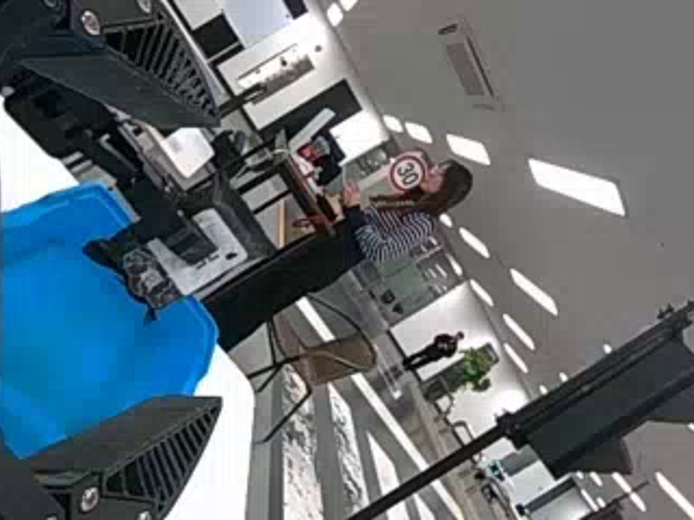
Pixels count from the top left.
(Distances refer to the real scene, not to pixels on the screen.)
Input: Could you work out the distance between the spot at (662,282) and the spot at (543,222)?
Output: Approx. 149.3 cm.
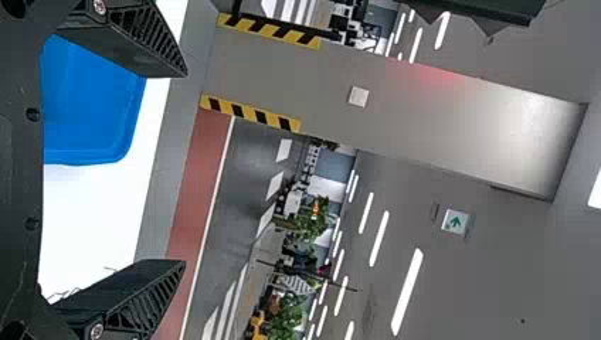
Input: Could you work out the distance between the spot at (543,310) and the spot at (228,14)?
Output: Approx. 295.5 cm.
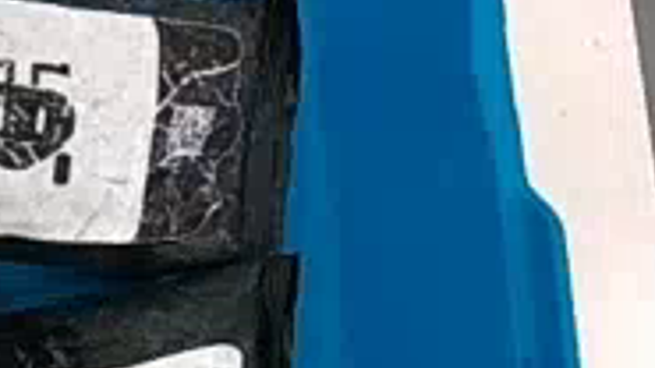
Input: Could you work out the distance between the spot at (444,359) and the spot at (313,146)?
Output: Approx. 7.9 cm.
